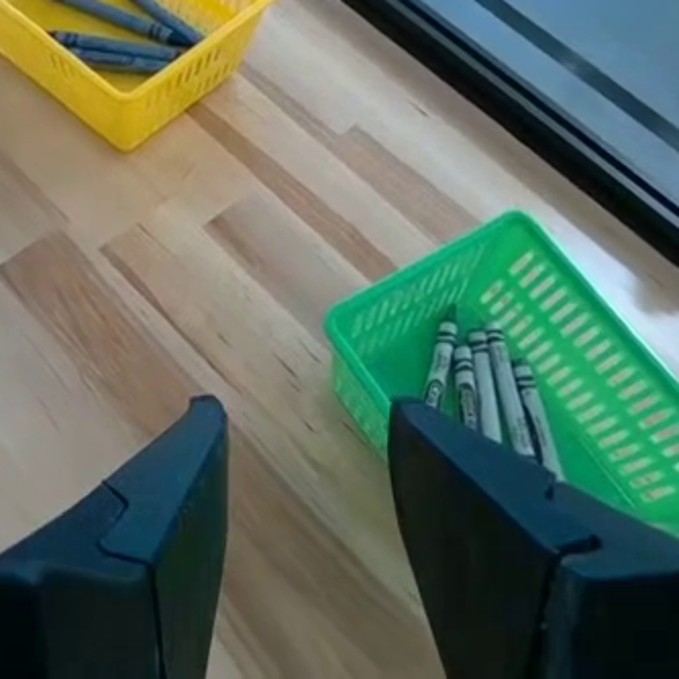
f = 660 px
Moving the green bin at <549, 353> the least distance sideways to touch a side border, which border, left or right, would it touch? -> right
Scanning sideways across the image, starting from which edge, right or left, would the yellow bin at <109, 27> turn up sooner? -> left
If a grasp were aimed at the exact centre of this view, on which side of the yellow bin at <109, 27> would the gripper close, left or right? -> right
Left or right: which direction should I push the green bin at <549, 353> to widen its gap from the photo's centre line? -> right
